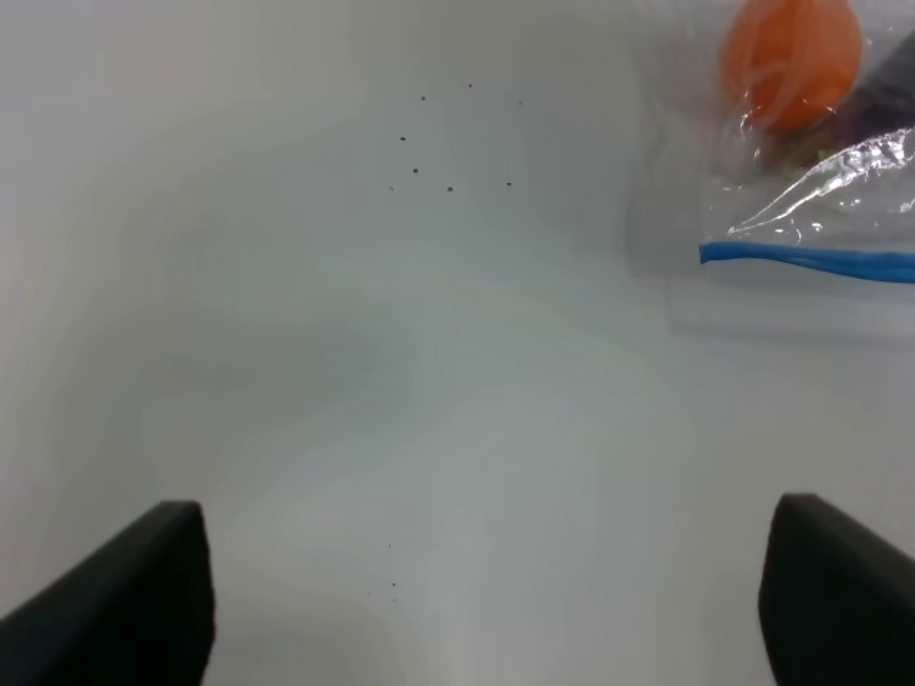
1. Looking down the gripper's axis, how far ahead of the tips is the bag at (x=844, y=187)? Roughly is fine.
36 centimeters.
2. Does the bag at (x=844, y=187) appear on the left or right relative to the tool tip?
Right.
